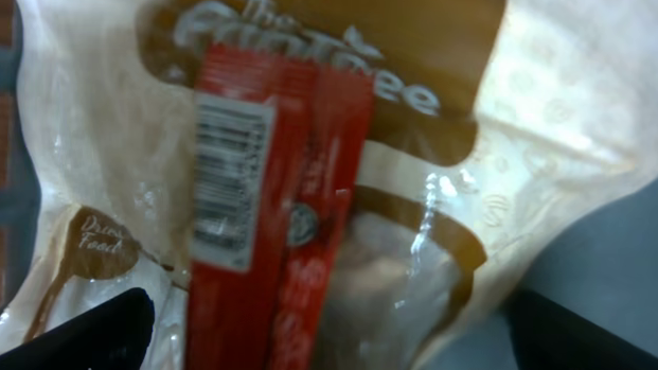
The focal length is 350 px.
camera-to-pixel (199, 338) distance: 7.0 cm
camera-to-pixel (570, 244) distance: 9.0 cm
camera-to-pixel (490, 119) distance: 7.3 cm
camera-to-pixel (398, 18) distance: 7.0 cm
